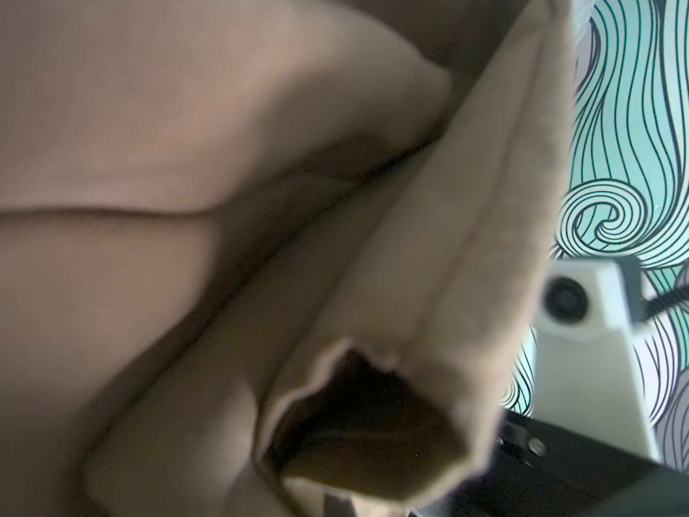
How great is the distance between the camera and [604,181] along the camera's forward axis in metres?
0.55

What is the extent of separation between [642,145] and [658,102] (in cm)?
4.6

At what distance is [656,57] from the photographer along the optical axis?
477 millimetres

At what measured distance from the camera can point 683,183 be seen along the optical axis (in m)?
0.52

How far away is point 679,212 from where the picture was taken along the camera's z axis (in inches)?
20.83

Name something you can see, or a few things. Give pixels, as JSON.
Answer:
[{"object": "cloth", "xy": [36, 138]}]

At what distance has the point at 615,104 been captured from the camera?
0.51 metres

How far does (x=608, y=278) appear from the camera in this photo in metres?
0.20

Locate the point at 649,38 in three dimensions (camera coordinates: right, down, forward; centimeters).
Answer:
(32.5, -22.4, 47.2)

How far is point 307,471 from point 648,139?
58.3 cm

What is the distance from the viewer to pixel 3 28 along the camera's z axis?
0.137 feet

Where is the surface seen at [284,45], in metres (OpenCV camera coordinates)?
(-0.009, -0.029, 0.057)

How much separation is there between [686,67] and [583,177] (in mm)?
137

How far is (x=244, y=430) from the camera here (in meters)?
0.08
